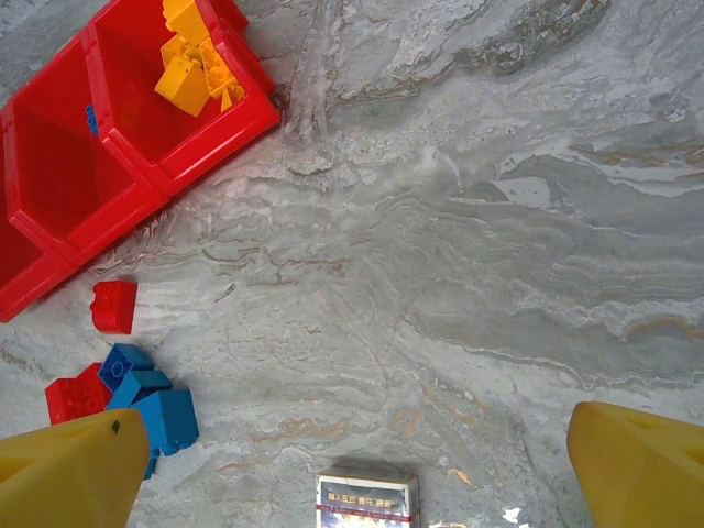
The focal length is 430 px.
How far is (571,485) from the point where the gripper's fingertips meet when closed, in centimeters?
18.9

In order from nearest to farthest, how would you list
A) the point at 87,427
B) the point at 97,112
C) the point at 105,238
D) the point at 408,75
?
the point at 87,427 < the point at 408,75 < the point at 97,112 < the point at 105,238

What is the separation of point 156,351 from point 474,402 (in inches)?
10.58

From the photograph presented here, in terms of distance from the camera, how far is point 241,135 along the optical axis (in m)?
0.338

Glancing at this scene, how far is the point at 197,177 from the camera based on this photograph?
1.175ft

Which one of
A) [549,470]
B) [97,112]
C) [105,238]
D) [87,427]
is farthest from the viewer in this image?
[105,238]

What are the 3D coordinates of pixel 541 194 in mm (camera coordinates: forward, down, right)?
(261, -43, 115)

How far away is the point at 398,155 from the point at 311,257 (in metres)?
0.098

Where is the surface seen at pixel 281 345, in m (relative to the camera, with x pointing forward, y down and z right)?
(0.317, 0.060, -0.054)

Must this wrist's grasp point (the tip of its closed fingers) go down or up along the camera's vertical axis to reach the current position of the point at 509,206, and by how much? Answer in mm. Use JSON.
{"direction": "up", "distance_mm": 72}

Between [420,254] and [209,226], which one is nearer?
[420,254]

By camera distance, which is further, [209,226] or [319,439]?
[209,226]

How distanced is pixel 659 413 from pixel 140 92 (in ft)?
1.472

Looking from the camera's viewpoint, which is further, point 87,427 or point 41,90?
point 41,90

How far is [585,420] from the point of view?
0.288 feet

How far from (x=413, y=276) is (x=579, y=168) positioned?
0.392 feet

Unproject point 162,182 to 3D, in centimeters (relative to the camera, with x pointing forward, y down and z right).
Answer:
(35.4, -6.8, -15.8)

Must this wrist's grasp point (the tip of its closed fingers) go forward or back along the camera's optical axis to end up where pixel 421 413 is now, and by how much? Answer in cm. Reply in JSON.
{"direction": "forward", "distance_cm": 17.0}

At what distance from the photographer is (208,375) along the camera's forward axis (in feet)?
1.114

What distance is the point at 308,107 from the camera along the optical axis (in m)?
0.356

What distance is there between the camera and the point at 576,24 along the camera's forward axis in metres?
0.274

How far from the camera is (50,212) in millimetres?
389

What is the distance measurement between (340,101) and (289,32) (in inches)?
4.00

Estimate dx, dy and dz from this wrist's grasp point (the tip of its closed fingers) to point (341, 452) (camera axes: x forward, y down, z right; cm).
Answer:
(18.6, 8.7, -0.9)

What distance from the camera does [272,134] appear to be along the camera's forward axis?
0.367m

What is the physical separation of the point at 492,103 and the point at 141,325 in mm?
342

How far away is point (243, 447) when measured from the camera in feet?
1.021
